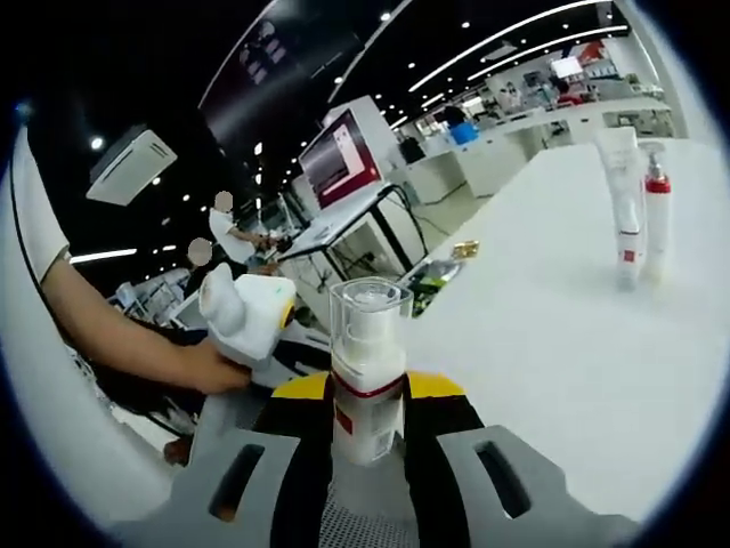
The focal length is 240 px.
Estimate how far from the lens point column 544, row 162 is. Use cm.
66.7
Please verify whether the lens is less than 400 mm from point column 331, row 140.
No
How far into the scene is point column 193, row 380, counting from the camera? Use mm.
177
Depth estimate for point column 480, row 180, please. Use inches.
103.4
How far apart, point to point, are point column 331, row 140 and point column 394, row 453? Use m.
0.730
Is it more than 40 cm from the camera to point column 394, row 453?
No
